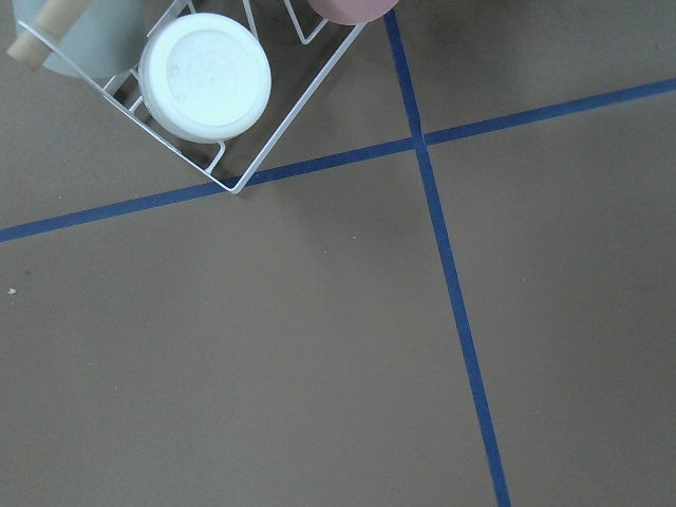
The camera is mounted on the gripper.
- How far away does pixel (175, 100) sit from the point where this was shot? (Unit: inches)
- Approx. 9.1 in.
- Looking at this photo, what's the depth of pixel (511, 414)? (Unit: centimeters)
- Approx. 38.3 cm.
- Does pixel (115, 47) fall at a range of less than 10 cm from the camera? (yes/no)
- No.
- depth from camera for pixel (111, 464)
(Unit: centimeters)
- Approx. 38.6 cm.
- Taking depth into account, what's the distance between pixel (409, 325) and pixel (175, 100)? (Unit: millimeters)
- Approx. 241 mm.
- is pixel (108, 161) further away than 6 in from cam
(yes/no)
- Yes.
